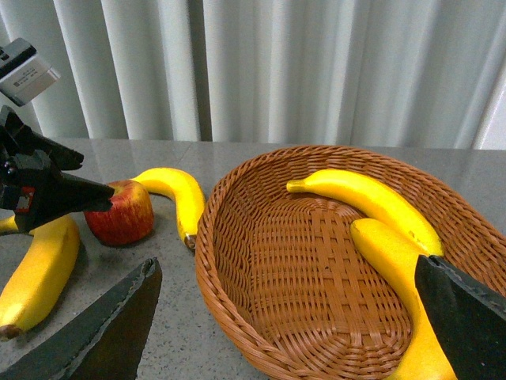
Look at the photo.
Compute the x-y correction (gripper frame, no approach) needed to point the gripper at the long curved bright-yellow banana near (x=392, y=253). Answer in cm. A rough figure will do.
It's 11 cm to the right and 11 cm down.
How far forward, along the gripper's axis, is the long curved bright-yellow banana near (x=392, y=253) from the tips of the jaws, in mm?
Close to 138 mm.
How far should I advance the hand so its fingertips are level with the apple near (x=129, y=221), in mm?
I'd say 199 mm.
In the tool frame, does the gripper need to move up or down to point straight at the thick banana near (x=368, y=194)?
For pointing at the thick banana near (x=368, y=194), the required vertical shift in the gripper's own frame is down.
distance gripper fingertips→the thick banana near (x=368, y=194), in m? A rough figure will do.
About 0.29 m from the thick banana near (x=368, y=194).
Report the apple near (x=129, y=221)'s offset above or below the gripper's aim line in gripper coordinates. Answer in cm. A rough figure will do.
The gripper's vertical error to the apple near (x=129, y=221), expressed in its own frame, is 12 cm down.
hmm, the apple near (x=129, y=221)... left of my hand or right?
Left for the apple near (x=129, y=221).
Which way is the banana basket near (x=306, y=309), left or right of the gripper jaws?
That's right.
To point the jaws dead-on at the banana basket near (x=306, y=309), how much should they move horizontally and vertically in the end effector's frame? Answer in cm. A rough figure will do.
To line the gripper up with the banana basket near (x=306, y=309) in its own frame, it should move 4 cm to the right and 15 cm down.
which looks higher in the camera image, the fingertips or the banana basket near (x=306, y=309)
The fingertips are higher in the camera image.
